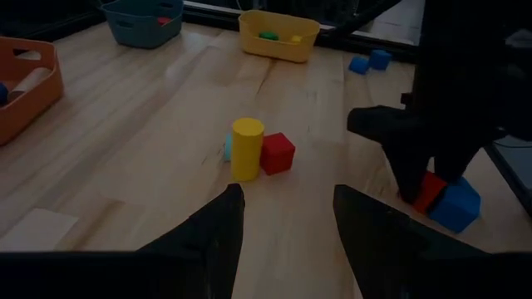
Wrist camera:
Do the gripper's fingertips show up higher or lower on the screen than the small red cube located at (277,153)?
lower
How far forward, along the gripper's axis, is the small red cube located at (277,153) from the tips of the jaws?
about 156 millimetres
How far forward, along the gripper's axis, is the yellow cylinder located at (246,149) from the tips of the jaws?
about 136 millimetres
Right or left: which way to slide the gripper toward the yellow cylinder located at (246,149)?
left
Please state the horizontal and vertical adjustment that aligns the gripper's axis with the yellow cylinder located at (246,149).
left by 30 millimetres, then down by 26 millimetres
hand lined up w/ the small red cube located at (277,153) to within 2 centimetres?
no
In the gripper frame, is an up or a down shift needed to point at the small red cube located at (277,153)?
down
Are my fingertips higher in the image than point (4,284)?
yes
